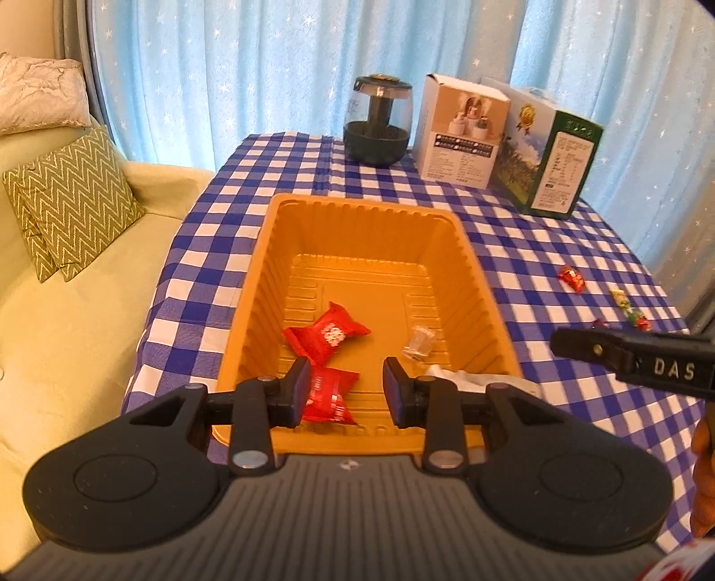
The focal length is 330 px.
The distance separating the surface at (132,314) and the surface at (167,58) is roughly 81.3 cm.
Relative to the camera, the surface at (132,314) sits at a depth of 70.2 cm.
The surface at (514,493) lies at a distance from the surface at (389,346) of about 26.4 cm.
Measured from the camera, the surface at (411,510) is 4.7 cm away.
